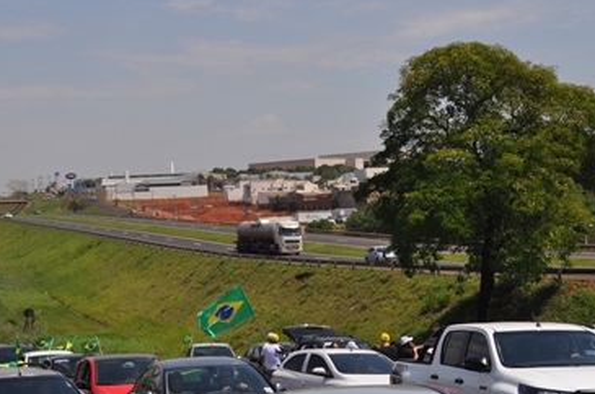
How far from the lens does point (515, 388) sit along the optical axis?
11.5 meters

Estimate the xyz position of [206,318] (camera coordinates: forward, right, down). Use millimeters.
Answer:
(37761, -3212, 4273)

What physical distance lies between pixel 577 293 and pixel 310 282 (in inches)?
827

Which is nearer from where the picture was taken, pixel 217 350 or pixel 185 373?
pixel 185 373

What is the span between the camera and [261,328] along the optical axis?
184 ft

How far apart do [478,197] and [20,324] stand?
142 feet

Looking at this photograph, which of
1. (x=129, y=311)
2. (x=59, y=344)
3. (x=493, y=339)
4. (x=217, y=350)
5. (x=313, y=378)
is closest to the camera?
(x=493, y=339)

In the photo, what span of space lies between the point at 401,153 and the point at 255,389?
27.4 meters

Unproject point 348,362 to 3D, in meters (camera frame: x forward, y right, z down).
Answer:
(19.02, 0.89, 2.93)

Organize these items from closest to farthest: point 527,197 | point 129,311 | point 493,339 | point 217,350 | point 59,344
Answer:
point 493,339
point 217,350
point 527,197
point 59,344
point 129,311

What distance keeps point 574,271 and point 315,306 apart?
1632cm

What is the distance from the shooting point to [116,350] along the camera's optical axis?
170 feet

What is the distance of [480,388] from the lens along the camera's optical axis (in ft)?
40.1

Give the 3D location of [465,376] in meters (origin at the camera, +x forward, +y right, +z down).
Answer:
(12.73, 1.98, 2.13)

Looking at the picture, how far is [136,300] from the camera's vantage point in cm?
7624

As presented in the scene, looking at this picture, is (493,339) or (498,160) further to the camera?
(498,160)

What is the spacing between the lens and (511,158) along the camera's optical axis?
36.7 meters

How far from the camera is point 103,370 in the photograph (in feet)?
59.6

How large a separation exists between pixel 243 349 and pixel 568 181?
821 inches

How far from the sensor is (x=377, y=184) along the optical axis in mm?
41732

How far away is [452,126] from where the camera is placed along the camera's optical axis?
39.8 m

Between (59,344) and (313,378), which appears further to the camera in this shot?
(59,344)

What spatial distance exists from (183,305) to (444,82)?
34322mm
